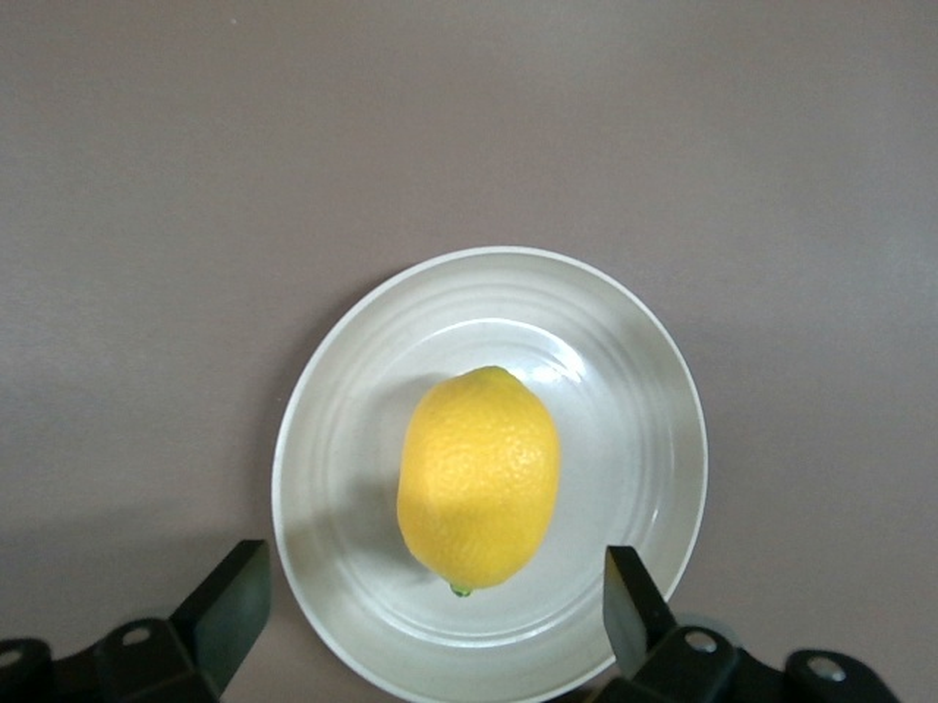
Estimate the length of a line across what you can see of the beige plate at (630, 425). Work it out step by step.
True size: about 19.3 cm
Edge pixels: (271, 474), (707, 474)
Size in pixels = 707 - 271 = 436 px
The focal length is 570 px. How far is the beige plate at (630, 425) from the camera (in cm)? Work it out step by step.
Distance from the camera = focal length * true size / size in pixels = 570 * 19.3 / 436 = 25.2 cm
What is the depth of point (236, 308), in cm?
23.0
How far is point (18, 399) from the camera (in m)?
0.207
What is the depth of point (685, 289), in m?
0.296
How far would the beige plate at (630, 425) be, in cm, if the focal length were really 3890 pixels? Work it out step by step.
Distance from the camera = focal length * true size / size in pixels = 3890 * 19.3 / 436 = 172.2 cm
